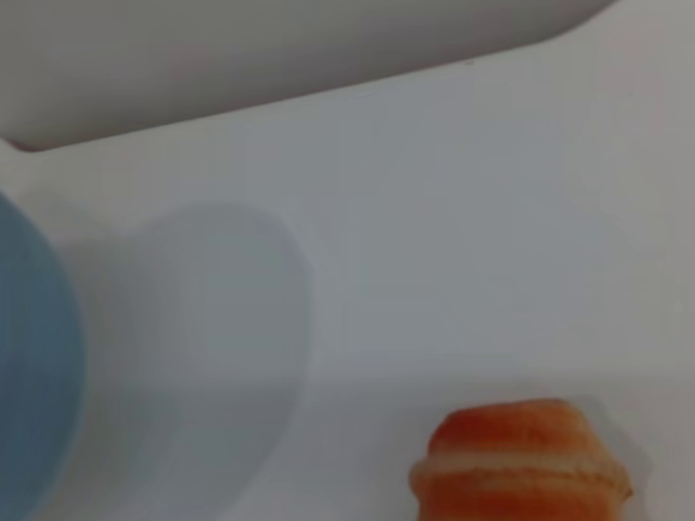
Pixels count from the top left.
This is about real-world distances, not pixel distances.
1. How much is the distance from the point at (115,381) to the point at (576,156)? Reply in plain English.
I'd say 0.222 m.
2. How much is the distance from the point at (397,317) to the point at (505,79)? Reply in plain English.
I'd say 0.120 m.
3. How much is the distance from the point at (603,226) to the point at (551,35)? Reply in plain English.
I'd say 0.120 m.
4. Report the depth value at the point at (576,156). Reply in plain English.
The depth is 0.288 m.
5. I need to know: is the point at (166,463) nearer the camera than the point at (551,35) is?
yes
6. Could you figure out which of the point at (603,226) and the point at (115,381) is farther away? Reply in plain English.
That's the point at (115,381).
